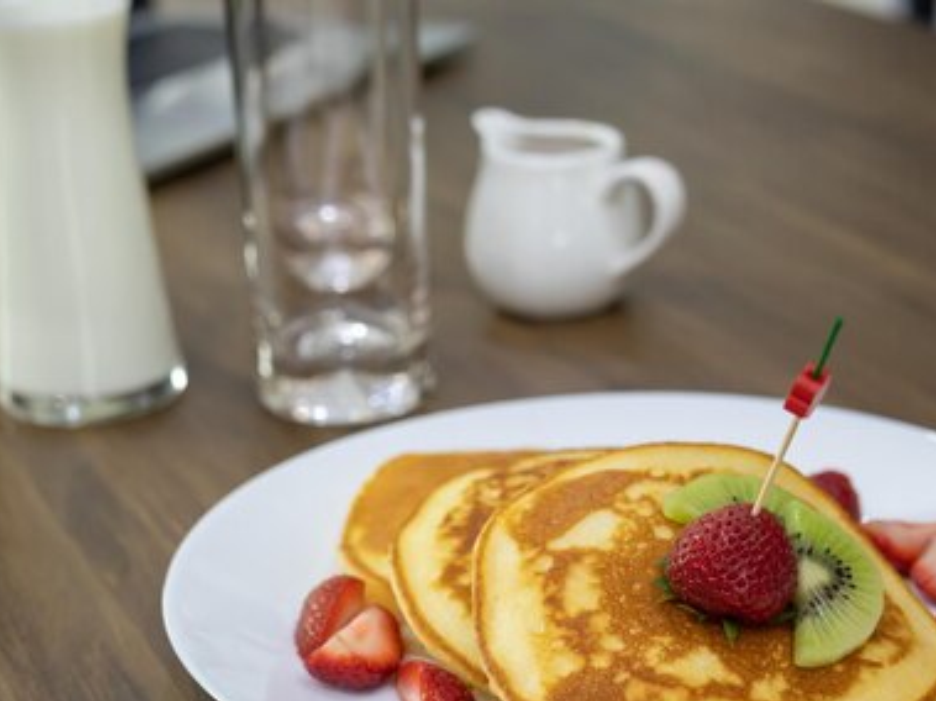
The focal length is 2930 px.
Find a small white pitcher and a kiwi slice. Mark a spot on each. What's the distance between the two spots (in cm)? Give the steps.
Small white pitcher: at (561, 213), depth ~ 105.9 cm
Kiwi slice: at (831, 588), depth ~ 76.3 cm
Difference in the image plane ~ 12.9 cm
Depth difference = 105.9 - 76.3 = 29.6 cm
Total distance = sqrt(difference in the image plane**2 + depth difference**2) = sqrt(12.9**2 + 29.6**2) = 32.3 cm
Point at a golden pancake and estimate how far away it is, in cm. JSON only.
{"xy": [677, 662], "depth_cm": 74.9}
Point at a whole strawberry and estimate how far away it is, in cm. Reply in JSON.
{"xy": [734, 564], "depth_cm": 73.8}
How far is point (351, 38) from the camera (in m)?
1.011
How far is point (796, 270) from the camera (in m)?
1.103
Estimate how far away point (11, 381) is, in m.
1.005
